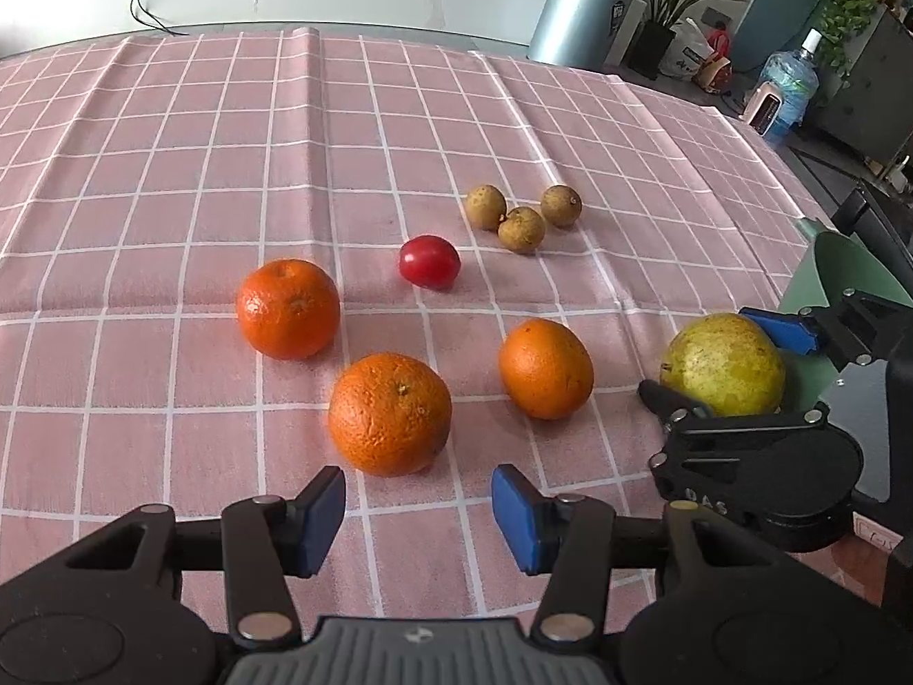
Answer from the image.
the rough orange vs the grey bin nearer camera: rough orange
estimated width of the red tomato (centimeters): 3
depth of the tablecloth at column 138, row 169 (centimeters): 27
